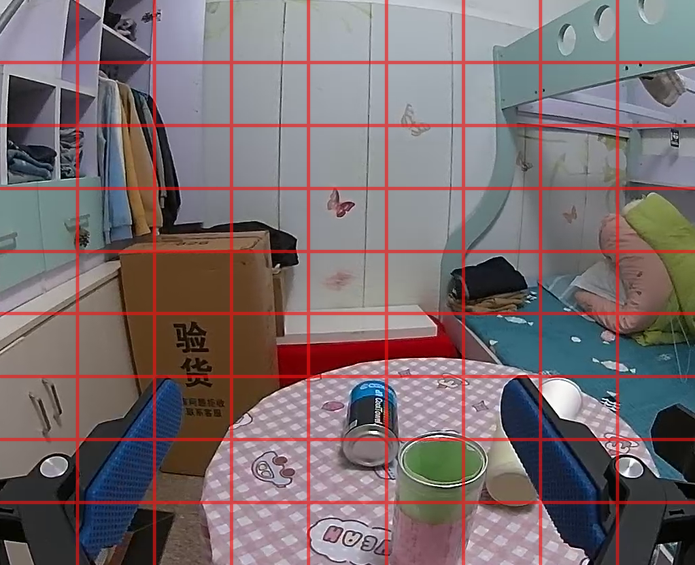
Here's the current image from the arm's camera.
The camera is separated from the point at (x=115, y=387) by 1.1 m.
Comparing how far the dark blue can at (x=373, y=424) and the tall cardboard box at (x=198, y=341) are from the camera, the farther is the tall cardboard box.
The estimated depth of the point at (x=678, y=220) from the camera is 1.4 m.
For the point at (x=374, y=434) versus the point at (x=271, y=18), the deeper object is the point at (x=271, y=18).
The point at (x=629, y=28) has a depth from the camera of 0.8 m.
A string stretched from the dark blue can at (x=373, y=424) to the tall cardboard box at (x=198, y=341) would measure 0.9 m.
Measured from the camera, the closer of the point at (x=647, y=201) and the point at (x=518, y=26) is the point at (x=647, y=201).
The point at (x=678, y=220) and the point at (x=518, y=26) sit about 1.2 m from each other.
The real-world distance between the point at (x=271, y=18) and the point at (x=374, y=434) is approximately 1.8 m.
